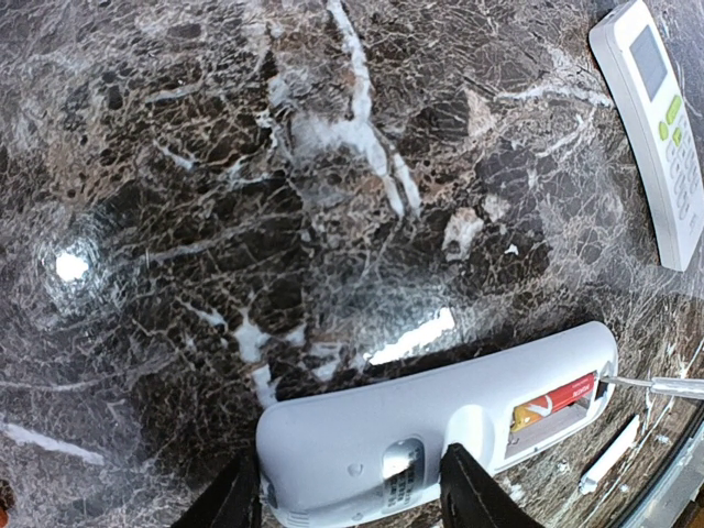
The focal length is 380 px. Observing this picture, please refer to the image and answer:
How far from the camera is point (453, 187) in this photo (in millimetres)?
103

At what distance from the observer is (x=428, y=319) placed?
0.11 meters

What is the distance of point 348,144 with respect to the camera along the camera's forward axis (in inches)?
3.57

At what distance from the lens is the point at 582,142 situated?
4.76 inches

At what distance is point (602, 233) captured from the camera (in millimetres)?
133

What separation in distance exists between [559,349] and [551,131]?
0.251 feet

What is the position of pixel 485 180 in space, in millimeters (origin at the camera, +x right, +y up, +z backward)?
(43, 26, -107)

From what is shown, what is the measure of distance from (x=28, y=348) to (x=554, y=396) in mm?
156

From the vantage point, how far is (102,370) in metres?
0.08

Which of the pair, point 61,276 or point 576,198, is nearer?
point 61,276

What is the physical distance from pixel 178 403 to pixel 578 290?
0.483 feet

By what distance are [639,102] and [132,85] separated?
18.0 centimetres

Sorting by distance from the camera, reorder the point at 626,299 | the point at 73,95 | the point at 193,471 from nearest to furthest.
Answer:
the point at 73,95 → the point at 193,471 → the point at 626,299

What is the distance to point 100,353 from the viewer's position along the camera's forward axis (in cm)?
7.8

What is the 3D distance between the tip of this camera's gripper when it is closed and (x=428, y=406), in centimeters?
2.6

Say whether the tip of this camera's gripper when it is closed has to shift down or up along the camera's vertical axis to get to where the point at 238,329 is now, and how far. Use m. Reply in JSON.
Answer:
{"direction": "up", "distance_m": 0.038}

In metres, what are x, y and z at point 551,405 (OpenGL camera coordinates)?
(0.069, -0.046, -0.106)

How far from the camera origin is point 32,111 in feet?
0.20

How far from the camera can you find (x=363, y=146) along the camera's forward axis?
9.2 centimetres

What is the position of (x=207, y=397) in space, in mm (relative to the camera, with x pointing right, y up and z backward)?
(-35, -34, -89)

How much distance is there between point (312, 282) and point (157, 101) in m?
0.06

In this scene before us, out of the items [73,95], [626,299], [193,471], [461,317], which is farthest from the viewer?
[626,299]

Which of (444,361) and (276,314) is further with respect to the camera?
(444,361)

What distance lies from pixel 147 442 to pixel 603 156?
0.628 ft

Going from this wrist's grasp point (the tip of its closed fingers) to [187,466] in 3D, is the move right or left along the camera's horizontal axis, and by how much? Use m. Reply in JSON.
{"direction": "left", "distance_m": 0.046}

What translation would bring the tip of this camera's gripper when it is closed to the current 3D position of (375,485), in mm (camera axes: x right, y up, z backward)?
(6, -2, 8)

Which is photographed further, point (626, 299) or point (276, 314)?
point (626, 299)
